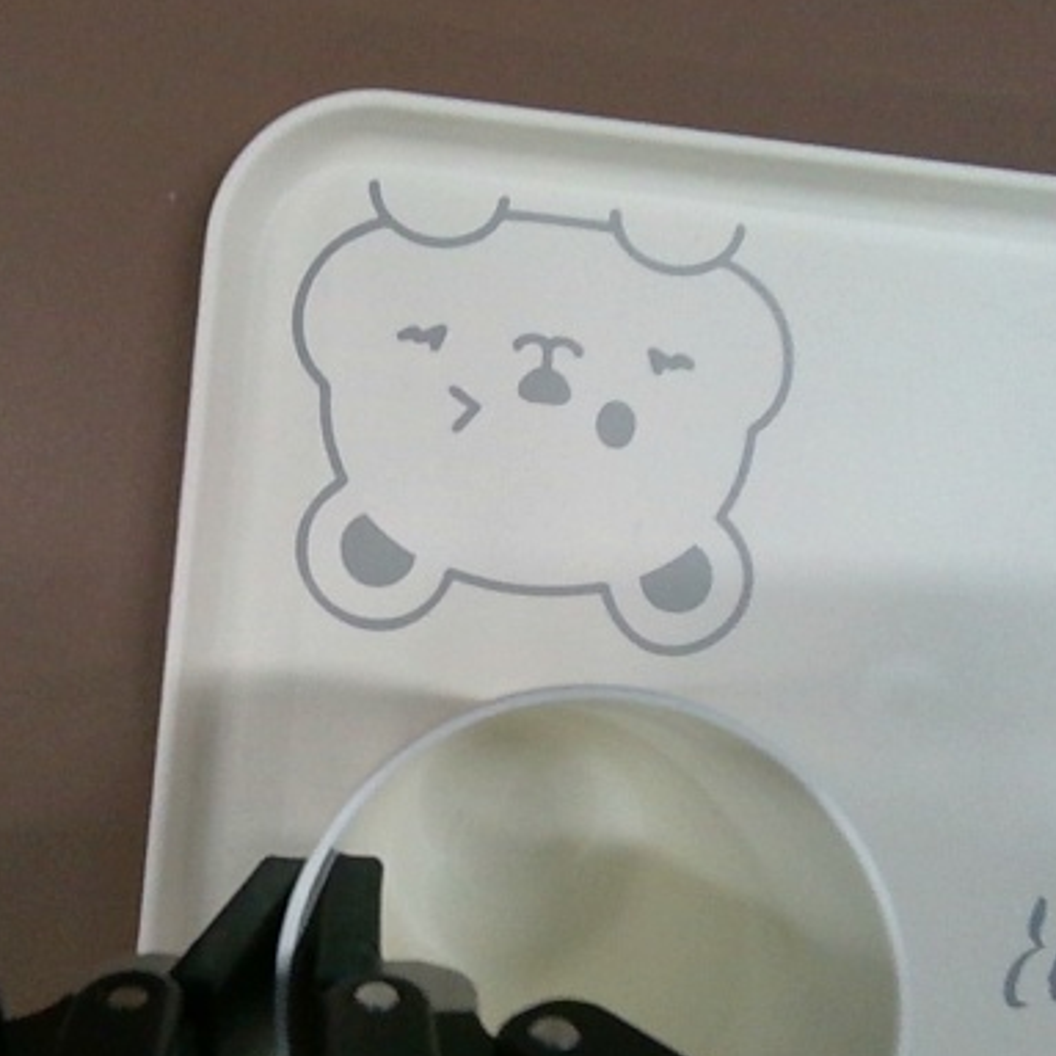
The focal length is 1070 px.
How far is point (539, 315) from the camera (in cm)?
22.0
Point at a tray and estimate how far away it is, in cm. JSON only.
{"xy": [1027, 431], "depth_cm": 22.9}
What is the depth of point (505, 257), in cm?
21.9
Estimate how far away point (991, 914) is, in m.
0.226
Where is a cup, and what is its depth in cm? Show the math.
Location: (641, 938)
Edge pixels: (368, 795), (897, 976)
Size in the image = √((897 − 368)² + (976 − 795)²) = 559 px
Physical size ≈ 9.6 cm
Depth = focal length × physical size ÷ size in the image = 1070 × 9.6 ÷ 559 = 18.4 cm
